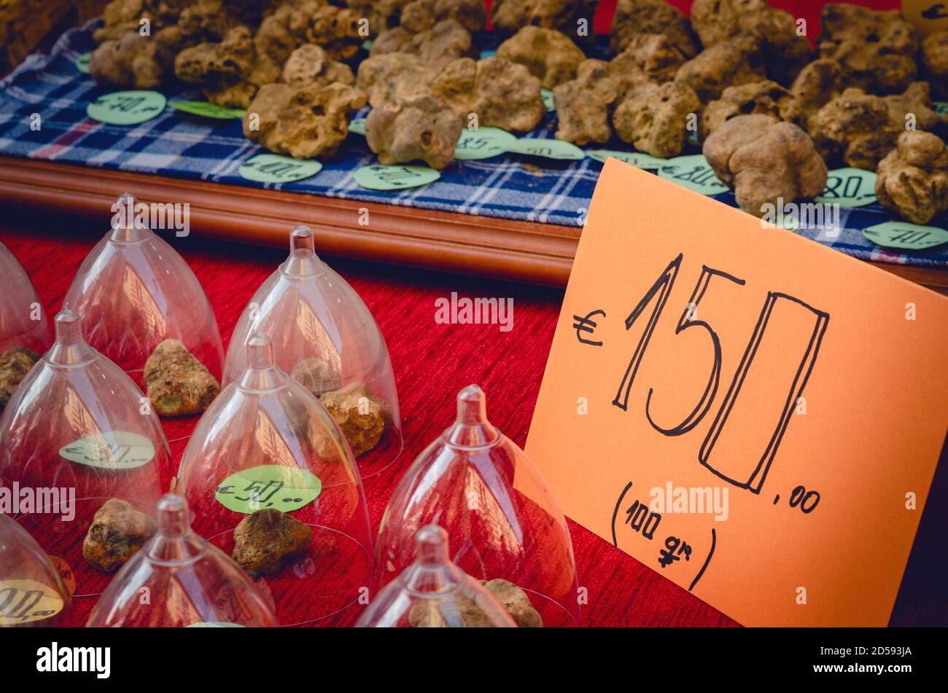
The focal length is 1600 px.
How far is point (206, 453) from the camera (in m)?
0.619
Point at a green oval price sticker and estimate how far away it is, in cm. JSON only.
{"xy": [268, 489], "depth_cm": 63.1}
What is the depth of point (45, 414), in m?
0.635
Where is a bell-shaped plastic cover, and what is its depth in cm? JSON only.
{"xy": [285, 487], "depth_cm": 63.1}
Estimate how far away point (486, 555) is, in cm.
59.3
